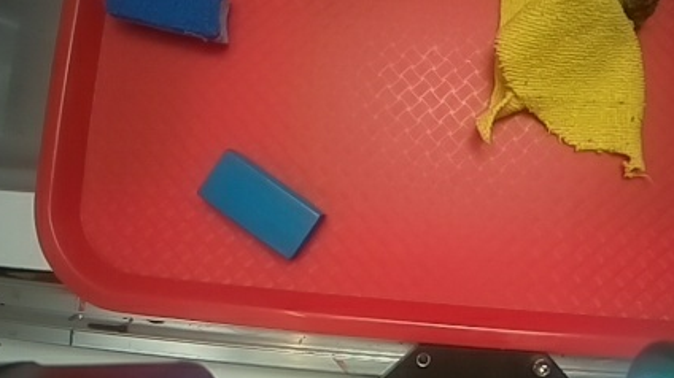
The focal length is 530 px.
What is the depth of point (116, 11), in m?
0.291
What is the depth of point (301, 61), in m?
0.300
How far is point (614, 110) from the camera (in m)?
0.293
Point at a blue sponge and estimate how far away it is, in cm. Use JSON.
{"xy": [167, 7], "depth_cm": 28.8}
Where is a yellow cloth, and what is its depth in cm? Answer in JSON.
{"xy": [569, 48], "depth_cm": 28.5}
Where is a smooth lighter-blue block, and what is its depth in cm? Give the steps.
Location: (259, 205)
Opposite edges: (212, 170), (307, 239)
Size in pixels = sqrt((307 - 212)^2 + (239 - 170)^2) = 117 px
Actual size: about 6.6 cm
Distance = focal length * actual size / size in pixels = 530 * 6.6 / 117 = 29.9 cm
